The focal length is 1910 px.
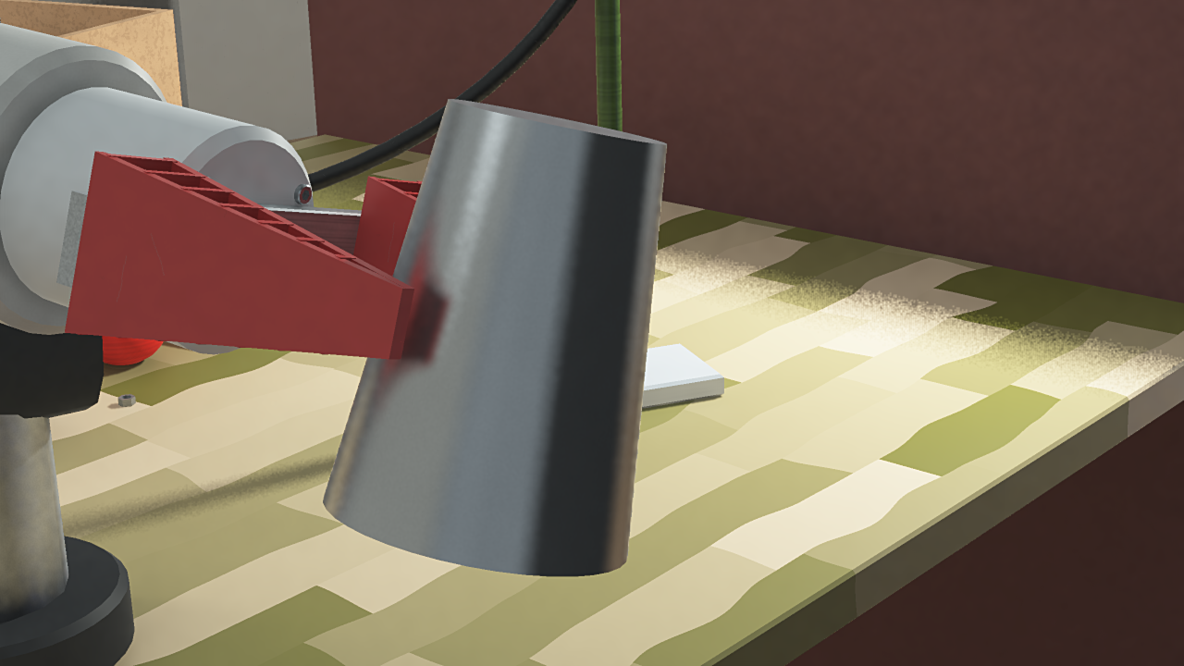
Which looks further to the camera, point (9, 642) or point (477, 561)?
point (9, 642)

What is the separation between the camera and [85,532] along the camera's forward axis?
1063mm

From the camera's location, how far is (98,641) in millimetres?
897

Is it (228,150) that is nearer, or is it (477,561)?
(477,561)

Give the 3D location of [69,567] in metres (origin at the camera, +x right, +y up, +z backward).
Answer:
(-0.257, -0.115, -0.941)

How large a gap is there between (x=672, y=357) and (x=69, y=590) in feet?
1.554

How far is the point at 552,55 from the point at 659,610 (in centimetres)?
87.1

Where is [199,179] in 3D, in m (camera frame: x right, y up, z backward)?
(-0.083, 0.032, -0.406)

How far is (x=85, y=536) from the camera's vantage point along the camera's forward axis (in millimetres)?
1059

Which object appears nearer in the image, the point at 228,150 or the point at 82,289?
the point at 82,289

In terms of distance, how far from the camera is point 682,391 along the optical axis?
1225 mm

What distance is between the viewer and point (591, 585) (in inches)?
38.86

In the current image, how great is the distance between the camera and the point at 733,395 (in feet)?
4.063

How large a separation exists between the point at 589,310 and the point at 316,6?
1.603 metres

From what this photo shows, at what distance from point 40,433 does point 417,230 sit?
54.5 cm

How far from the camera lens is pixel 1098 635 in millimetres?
1516

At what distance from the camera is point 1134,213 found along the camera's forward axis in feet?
4.590

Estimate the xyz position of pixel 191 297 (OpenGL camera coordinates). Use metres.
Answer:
(-0.082, 0.007, -0.391)

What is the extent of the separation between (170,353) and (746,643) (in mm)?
571

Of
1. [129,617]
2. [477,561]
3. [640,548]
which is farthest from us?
[640,548]

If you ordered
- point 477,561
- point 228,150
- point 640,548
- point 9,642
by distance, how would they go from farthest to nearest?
point 640,548 → point 9,642 → point 228,150 → point 477,561

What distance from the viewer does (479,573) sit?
3.289ft

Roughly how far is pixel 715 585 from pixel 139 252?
24.70 inches
